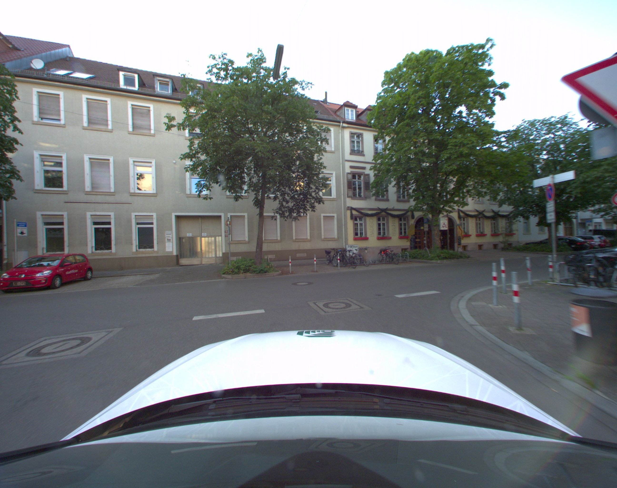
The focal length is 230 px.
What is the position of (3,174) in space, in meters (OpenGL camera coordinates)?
(-12.96, 2.82, -9.69)

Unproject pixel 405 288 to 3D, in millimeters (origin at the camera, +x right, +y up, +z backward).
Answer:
(2924, -1441, -7332)

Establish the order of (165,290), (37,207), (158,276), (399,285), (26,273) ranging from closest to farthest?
1. (399,285)
2. (165,290)
3. (26,273)
4. (158,276)
5. (37,207)

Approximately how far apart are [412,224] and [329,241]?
9008 mm

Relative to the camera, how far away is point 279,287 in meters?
8.29

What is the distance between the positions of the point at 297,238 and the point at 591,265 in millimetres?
15666

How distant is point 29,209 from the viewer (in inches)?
553

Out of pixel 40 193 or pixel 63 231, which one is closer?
pixel 40 193

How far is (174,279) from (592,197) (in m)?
29.9

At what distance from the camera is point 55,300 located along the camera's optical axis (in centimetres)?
743

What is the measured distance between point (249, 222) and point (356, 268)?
30.1 ft

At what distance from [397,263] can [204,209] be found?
46.5 ft

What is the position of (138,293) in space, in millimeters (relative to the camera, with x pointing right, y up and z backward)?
(-5985, -1738, -7918)

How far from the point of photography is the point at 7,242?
13.7 meters

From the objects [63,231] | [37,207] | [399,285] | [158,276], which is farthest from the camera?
[63,231]

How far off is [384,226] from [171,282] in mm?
18281

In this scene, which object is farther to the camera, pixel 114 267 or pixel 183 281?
pixel 114 267

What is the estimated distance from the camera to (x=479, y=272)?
33.6 ft

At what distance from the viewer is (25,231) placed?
1214cm

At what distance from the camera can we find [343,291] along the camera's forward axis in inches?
280

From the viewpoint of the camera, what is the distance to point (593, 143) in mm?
2565

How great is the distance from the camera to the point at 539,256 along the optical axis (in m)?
17.4

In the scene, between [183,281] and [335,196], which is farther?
[335,196]
